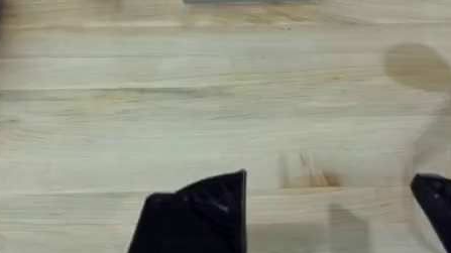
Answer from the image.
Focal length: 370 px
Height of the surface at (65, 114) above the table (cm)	0.0
